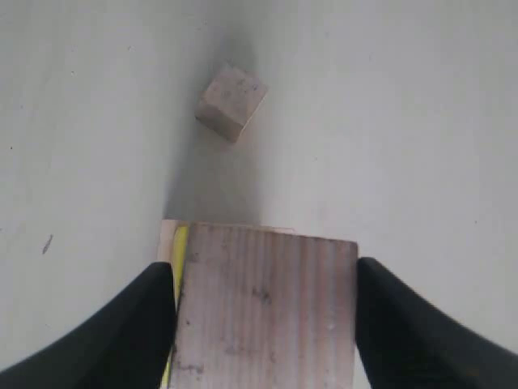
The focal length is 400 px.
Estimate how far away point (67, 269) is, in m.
0.286
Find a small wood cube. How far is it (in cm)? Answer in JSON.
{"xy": [227, 105], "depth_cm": 30.0}
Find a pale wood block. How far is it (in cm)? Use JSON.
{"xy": [269, 299], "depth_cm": 10.4}
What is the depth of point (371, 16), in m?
0.408
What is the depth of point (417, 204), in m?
0.368
